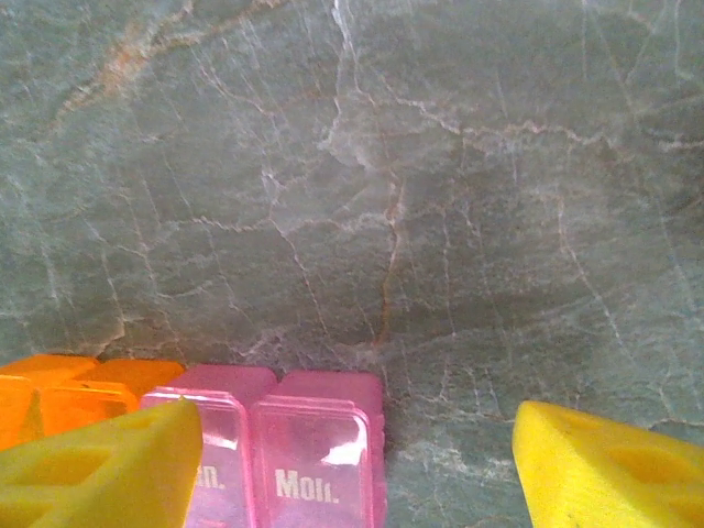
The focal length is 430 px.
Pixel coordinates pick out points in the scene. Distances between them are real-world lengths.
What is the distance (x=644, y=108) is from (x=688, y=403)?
67mm

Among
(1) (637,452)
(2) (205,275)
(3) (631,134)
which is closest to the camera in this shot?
(1) (637,452)

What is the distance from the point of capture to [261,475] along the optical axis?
0.321 ft

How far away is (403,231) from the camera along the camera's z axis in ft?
0.348

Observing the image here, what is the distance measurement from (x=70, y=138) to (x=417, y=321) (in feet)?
0.366

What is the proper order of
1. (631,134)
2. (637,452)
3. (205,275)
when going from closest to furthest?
(637,452), (631,134), (205,275)

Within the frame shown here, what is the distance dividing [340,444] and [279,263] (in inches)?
1.88

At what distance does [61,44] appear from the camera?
120 mm

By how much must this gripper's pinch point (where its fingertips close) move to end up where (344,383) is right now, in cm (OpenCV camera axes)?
(-0.3, -0.5, 1.3)

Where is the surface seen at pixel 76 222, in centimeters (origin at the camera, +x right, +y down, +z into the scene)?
(-8.4, -1.1, 12.7)

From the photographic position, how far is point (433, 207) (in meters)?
0.104

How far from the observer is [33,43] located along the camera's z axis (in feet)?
0.399

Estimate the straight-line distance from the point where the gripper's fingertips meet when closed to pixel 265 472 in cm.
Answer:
2.5

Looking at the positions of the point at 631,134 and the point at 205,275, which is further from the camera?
the point at 205,275

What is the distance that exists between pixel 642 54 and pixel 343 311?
8.8 cm

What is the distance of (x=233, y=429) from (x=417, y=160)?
7.6 centimetres

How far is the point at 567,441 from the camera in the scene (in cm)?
7.3

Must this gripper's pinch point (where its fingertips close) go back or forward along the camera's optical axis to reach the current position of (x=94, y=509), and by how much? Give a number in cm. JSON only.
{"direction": "back", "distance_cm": 3.6}

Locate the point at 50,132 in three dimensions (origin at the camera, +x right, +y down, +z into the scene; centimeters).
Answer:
(-9.0, -3.7, 12.5)

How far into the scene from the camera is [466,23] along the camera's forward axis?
96mm

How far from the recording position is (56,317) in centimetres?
13.4

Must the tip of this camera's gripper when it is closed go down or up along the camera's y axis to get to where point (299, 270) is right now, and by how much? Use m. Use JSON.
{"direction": "up", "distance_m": 0.033}

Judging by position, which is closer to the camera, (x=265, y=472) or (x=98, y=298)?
(x=265, y=472)

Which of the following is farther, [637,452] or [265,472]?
[265,472]

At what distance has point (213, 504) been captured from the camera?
0.102 metres

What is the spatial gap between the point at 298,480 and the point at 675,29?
12.5 centimetres

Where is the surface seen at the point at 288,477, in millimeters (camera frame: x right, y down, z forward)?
(-15, 49, 96)
